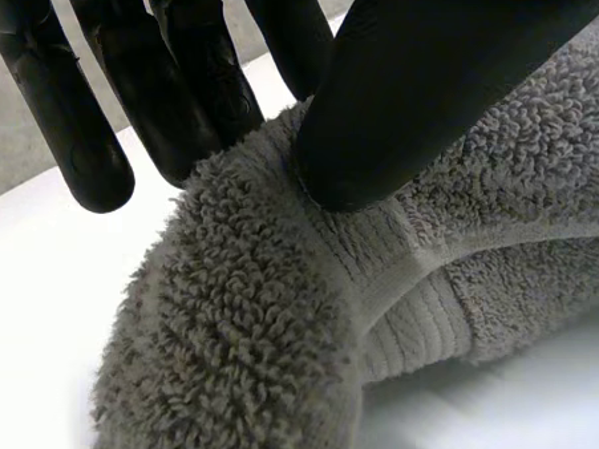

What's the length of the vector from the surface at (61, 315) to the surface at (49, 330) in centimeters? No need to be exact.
1 centimeter.
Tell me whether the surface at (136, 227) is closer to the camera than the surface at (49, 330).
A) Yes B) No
B) No
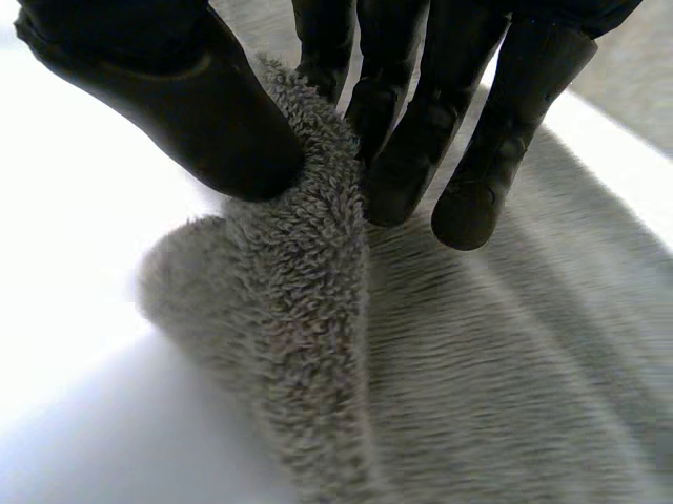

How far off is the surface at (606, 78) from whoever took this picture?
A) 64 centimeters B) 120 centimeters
A) 64 centimeters
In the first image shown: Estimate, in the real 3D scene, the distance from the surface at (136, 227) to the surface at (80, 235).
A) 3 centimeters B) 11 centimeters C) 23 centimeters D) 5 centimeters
D) 5 centimeters
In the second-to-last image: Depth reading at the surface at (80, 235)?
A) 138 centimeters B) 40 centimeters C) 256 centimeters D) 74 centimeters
B) 40 centimeters
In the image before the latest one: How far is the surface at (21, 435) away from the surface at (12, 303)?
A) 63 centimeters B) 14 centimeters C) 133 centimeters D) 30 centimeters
B) 14 centimeters
